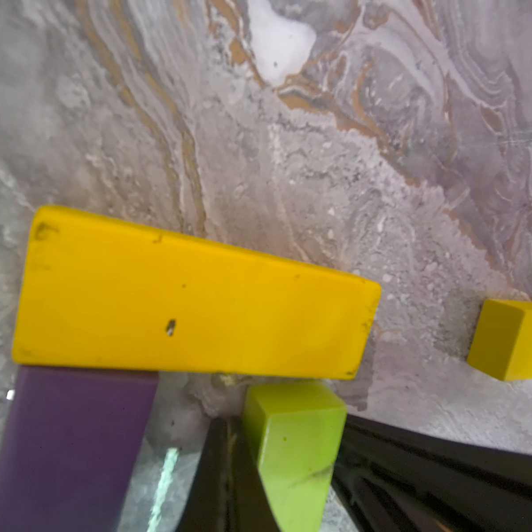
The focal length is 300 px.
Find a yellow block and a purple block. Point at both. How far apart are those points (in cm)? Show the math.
Yellow block: pixel (195, 295), depth ≈ 6.8 cm
Purple block: pixel (71, 442), depth ≈ 6.5 cm
Difference in the image plane ≈ 4.0 cm
Depth difference = 6.8 - 6.5 = 0.3 cm
Total distance = √(difference in the image plane² + depth difference²) = √(4.0² + 0.3²) = 4.0 cm
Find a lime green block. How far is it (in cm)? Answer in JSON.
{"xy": [296, 442], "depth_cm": 8.9}
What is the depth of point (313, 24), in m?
0.08
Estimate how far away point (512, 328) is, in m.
0.12
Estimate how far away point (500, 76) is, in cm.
10.9
